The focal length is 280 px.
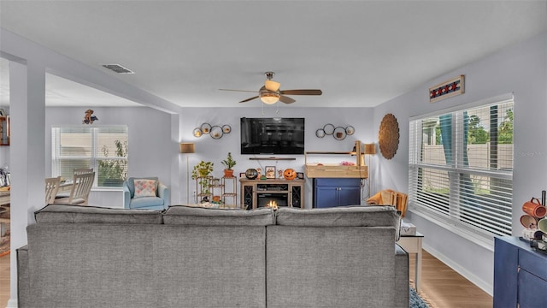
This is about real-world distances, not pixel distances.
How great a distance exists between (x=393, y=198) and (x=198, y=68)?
11.6 feet

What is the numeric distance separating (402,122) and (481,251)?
91.8 inches

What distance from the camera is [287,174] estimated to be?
598cm

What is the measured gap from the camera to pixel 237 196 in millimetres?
6230

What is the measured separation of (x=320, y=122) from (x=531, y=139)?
4066mm

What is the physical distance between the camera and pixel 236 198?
6.21 m

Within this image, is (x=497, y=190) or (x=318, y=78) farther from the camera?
(x=318, y=78)

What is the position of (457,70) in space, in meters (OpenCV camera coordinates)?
(2.11, -0.96, 3.24)

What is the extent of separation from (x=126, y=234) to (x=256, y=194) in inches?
157

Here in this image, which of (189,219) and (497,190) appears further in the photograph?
(497,190)

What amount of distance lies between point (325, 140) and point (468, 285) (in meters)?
3.80

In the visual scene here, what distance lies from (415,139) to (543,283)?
2.77m

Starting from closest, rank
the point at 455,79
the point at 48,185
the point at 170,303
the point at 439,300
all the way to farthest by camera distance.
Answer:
the point at 170,303 → the point at 439,300 → the point at 455,79 → the point at 48,185

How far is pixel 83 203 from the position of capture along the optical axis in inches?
191

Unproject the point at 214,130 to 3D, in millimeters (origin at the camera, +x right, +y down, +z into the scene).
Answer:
(-1292, -519, 6242)

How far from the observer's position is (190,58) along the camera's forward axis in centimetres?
290

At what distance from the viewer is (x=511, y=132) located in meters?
2.62

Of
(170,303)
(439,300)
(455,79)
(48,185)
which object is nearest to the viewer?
(170,303)

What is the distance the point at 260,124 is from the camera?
611 cm

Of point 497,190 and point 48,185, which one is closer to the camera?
point 497,190

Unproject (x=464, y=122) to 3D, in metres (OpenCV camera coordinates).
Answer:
(2.20, -0.36, 3.25)

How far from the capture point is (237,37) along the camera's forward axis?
2.35m

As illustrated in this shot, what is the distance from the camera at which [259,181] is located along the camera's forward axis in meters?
5.89
